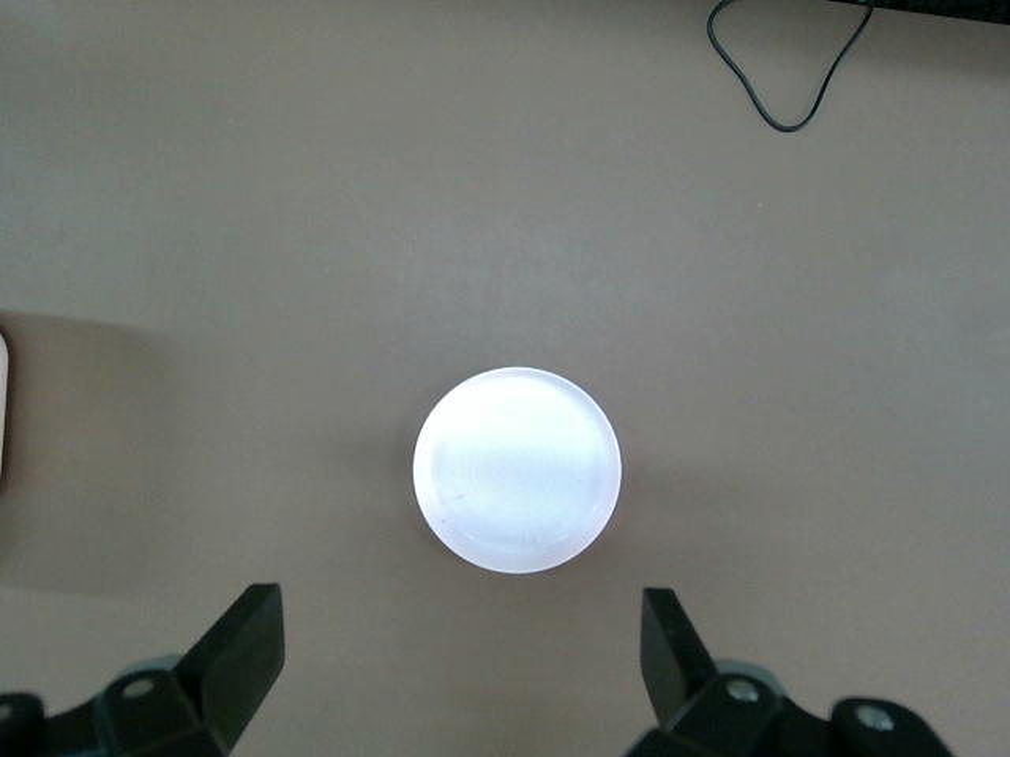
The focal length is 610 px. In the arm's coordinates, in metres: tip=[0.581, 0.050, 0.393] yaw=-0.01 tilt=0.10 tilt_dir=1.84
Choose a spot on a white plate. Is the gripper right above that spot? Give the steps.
White plate: pixel (516, 456)
Where the gripper would land: (505, 440)
Offset right in the picture ≈ 0.009 m
Offset up in the picture ≈ -0.015 m
Picture right, in the arm's axes = (cos(yaw), sin(yaw)) = (cos(-0.01), sin(-0.01)) = (1.000, -0.010)
Picture up, in the arm's axes = (-sin(yaw), cos(yaw)) = (0.010, 1.000)
Move = offset right × picture right + offset up × picture up = 0.009 × (1.000, -0.010) + (-0.015) × (0.010, 1.000) = (0.009, -0.015) m
Target = tip + move = (0.581, 0.050) + (0.009, -0.015) = (0.590, 0.035) m
Length of the move = √(0.009² + (-0.015)²) = 0.017 m
Lined up (within 0.02 m)? 0.017 < 0.02, so yes
